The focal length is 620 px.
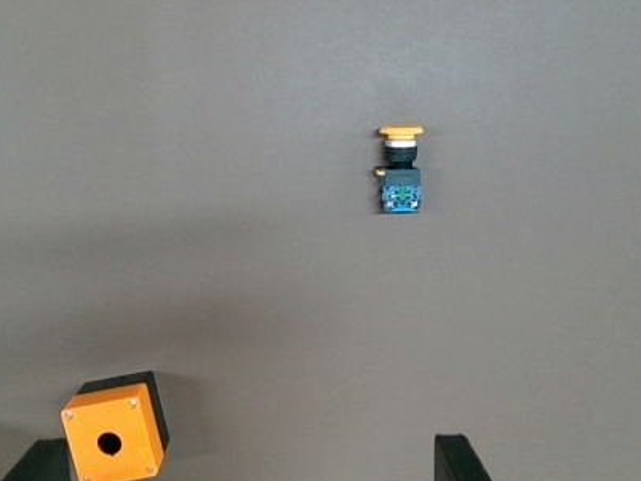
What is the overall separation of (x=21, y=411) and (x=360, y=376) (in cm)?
33.7

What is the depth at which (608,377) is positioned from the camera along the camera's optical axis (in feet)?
2.061

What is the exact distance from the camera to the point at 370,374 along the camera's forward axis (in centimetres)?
61.5

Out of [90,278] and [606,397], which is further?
[606,397]

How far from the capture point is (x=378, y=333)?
60.8 centimetres

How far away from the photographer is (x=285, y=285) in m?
0.594

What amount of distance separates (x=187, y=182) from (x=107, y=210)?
0.263ft

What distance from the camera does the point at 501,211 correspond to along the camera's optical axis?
0.592 meters

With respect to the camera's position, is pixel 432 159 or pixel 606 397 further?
pixel 606 397

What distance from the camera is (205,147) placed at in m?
0.567

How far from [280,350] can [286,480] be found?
0.452ft

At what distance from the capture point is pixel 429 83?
22.34 inches

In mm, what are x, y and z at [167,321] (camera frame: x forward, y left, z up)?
(594, 149, -79)

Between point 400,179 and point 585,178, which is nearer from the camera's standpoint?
point 400,179

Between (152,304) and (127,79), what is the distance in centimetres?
21.3

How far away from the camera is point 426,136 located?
0.576 m

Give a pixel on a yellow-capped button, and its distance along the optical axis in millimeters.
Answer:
(400, 170), 552 millimeters

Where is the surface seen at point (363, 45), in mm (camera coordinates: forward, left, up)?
(558, -39, 177)
